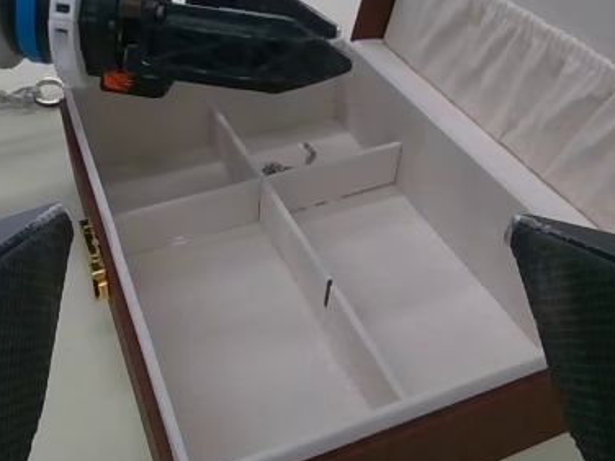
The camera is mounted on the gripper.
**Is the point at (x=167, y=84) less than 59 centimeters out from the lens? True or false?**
True.

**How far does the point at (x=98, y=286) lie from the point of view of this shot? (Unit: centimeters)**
23.7 centimeters from the camera.

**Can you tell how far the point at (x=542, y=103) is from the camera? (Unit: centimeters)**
The depth is 28.3 centimeters.

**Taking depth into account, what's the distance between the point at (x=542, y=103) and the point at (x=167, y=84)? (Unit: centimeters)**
My estimate is 16.5 centimeters.

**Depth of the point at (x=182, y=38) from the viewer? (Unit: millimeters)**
The camera is 244 millimeters from the point at (x=182, y=38).

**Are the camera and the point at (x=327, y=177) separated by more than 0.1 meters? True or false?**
True.

